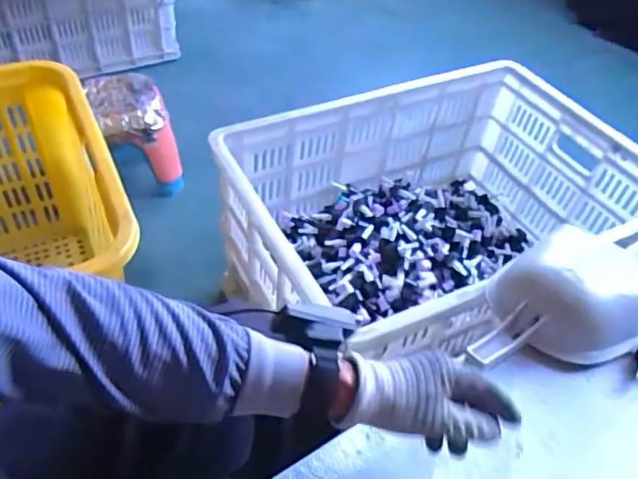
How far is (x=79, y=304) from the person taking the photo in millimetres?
385

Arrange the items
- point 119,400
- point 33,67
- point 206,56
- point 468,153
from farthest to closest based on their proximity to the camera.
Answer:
point 206,56, point 468,153, point 33,67, point 119,400

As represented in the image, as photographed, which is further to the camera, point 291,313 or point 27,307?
point 291,313

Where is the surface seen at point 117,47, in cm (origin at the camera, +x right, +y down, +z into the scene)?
(-68.3, -65.2, 185.6)

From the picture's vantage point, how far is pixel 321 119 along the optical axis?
1.065 m

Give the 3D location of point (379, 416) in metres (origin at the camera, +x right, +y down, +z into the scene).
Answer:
(0.049, 0.146, 0.461)

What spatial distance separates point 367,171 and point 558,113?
396 millimetres

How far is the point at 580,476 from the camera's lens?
57.5cm

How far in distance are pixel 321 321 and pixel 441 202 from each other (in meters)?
0.774

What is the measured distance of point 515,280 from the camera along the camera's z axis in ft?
2.334

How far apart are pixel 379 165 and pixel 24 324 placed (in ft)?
3.190

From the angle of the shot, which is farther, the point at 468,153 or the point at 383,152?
the point at 468,153

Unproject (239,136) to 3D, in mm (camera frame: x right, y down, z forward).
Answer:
(-145, -187, 1006)

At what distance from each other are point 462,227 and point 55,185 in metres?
0.917

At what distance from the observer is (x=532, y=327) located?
2.197 feet

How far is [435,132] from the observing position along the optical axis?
1.300 m

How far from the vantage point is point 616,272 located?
2.659 feet

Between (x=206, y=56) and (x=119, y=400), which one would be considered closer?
(x=119, y=400)

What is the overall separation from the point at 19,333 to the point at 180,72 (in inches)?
71.40

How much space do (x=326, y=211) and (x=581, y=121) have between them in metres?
0.525

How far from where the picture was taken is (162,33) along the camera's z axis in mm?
1885

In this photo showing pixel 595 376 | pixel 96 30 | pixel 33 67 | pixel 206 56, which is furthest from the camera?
pixel 206 56

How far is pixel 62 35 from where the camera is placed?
1777 millimetres
